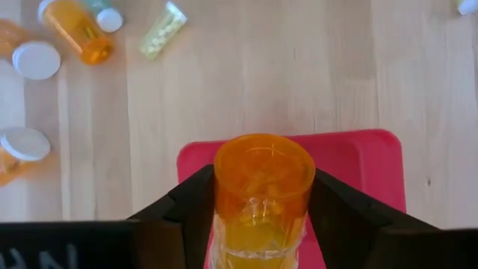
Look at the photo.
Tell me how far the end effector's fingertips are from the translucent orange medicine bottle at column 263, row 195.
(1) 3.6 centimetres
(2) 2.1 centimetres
(2) 2.1 centimetres
